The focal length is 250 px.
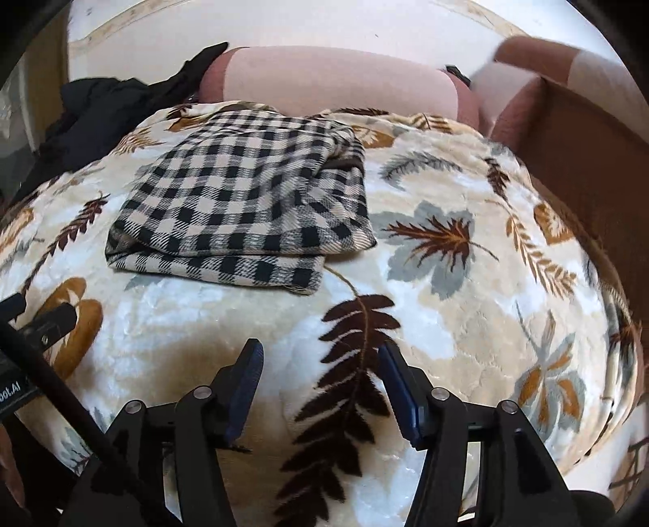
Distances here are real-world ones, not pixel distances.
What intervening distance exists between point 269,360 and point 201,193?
149mm

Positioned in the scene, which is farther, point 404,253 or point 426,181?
point 426,181

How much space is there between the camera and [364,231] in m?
0.184

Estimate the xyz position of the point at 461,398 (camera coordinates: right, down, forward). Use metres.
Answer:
(0.093, 0.079, 0.131)

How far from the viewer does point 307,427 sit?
0.120 metres

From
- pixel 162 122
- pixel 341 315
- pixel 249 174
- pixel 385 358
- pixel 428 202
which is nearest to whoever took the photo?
pixel 385 358

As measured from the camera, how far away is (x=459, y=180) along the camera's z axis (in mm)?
336

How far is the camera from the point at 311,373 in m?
0.141

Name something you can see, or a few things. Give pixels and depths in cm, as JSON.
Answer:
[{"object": "checked garment", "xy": [243, 211], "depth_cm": 19.1}]

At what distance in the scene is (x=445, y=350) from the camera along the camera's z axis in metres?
0.155

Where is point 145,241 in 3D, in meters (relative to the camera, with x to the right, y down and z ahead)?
(-0.132, -0.028, 0.153)

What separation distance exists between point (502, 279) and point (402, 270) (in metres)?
0.112

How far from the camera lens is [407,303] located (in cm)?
18.2

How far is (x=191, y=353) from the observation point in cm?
14.1

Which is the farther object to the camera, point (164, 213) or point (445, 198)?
point (445, 198)

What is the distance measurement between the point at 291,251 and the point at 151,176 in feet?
0.545

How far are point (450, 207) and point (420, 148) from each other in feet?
0.638

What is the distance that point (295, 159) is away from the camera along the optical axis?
19.5cm
